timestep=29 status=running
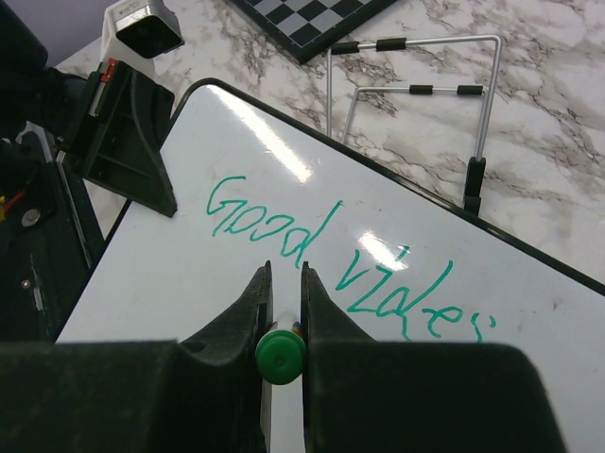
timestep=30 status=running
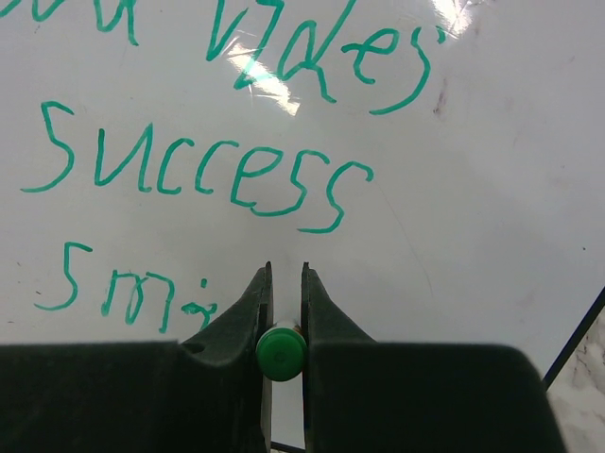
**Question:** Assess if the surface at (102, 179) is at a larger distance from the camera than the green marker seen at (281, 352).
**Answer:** Yes.

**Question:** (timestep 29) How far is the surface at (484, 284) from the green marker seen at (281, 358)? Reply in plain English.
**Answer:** From the surface at (484, 284) to the green marker seen at (281, 358) it is 187 millimeters.

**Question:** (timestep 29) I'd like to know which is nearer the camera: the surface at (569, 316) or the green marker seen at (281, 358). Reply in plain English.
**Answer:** Between the surface at (569, 316) and the green marker seen at (281, 358), the one more in the foreground is the green marker seen at (281, 358).

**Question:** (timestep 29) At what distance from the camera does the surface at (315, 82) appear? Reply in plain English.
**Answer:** The distance from the camera to the surface at (315, 82) is 491 millimeters.

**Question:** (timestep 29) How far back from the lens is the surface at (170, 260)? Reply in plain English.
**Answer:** The depth at the surface at (170, 260) is 296 millimeters.

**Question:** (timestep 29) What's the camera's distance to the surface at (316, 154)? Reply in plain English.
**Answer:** The z-distance from the camera to the surface at (316, 154) is 270 millimeters.

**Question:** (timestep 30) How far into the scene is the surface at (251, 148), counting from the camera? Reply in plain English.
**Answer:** The z-distance from the camera to the surface at (251, 148) is 177 millimeters.

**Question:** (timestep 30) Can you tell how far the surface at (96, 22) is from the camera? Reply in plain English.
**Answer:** The surface at (96, 22) lies at roughly 161 millimeters from the camera.

